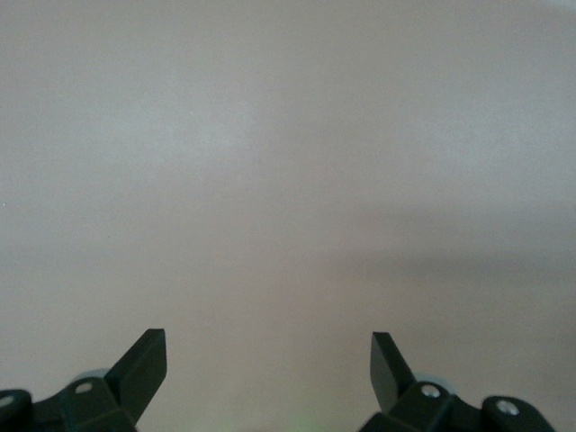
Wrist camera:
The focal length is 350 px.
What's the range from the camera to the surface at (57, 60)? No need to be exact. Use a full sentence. Looking through the camera, the surface at (57, 60) is about 60 cm away.
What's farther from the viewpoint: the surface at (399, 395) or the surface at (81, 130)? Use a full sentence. Of the two, the surface at (399, 395) and the surface at (81, 130), the farther is the surface at (81, 130).
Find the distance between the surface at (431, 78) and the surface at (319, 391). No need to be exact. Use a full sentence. Between the surface at (431, 78) and the surface at (319, 391), the distance is 60 cm.
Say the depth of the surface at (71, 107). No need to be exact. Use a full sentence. The z-distance from the camera to the surface at (71, 107) is 61 cm.
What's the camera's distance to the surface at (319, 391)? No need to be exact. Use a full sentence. In camera coordinates, the surface at (319, 391) has a depth of 67 cm.
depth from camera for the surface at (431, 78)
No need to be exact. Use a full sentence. From the lens, the surface at (431, 78) is about 59 cm away.
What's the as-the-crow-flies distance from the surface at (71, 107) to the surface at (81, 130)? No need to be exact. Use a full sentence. A string stretched from the surface at (71, 107) to the surface at (81, 130) would measure 4 cm.
